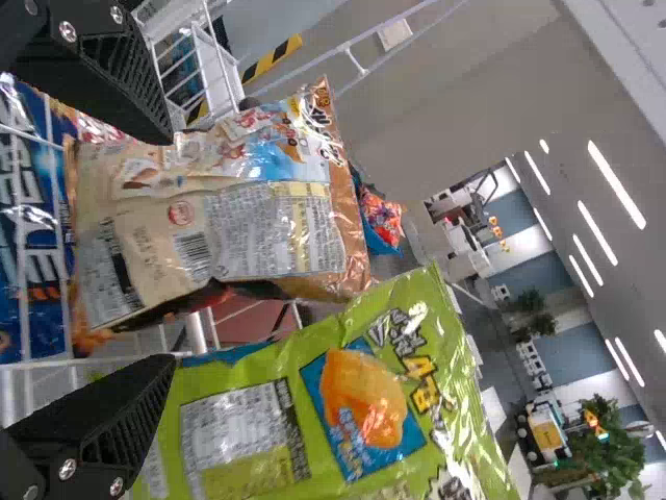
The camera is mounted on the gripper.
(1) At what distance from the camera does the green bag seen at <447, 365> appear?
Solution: 9.2 inches, roughly.
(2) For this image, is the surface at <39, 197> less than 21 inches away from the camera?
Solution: Yes.
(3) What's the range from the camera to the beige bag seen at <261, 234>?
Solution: The beige bag seen at <261, 234> sits about 9.9 inches away.
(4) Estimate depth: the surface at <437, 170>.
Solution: Around 73.7 inches.
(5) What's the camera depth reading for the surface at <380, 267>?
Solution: 59.5 inches.
